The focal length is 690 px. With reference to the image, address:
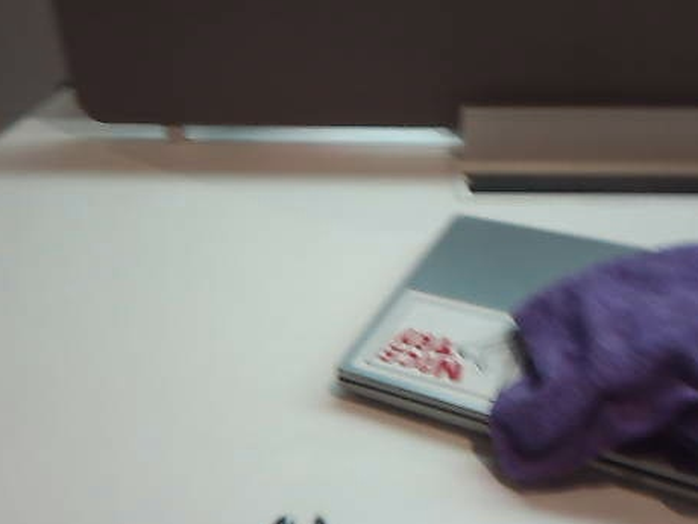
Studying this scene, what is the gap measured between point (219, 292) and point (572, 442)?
0.28 meters

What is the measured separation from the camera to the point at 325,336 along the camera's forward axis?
0.45 metres

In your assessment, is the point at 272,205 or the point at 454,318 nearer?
the point at 454,318

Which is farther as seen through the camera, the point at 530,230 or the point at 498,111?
the point at 498,111

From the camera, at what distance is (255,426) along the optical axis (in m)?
0.38

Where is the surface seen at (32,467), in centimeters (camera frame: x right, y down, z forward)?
(-16.1, 10.4, 35.6)

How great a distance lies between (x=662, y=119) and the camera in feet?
2.38

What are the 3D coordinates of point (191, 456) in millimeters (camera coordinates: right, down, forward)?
(-81, 101, 360)

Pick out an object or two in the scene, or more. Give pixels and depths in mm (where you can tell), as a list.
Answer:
- laptop (492, 269): 491 mm
- white-and-red sticker (430, 353): 403 mm
- purple rag (659, 350): 321 mm
- pale cable tray (644, 145)

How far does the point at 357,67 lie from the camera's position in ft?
2.44

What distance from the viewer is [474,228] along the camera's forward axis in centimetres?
55.1

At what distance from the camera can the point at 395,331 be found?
16.67 inches

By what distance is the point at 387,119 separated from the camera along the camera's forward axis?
775 millimetres

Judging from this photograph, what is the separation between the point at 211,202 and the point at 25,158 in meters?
0.25

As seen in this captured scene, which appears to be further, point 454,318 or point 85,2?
point 85,2

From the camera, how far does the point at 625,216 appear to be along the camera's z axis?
2.057 feet

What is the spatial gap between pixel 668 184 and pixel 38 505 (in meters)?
0.63

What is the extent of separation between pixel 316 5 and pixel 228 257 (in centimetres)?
30.8
